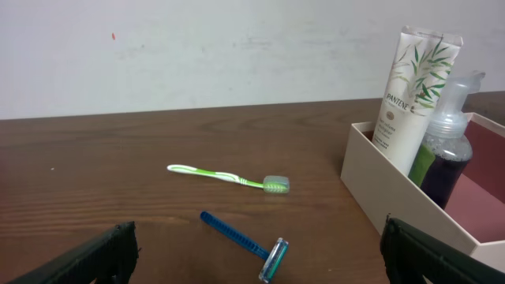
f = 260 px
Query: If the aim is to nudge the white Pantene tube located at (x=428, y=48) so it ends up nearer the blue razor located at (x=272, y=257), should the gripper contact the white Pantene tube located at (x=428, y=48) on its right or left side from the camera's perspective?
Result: right
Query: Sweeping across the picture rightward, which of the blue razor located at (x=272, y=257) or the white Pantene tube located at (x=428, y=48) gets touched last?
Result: the white Pantene tube
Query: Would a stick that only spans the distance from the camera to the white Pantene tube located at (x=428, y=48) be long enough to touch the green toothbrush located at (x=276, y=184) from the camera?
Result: no
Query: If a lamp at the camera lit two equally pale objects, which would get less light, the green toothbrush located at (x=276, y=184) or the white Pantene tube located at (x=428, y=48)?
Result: the green toothbrush
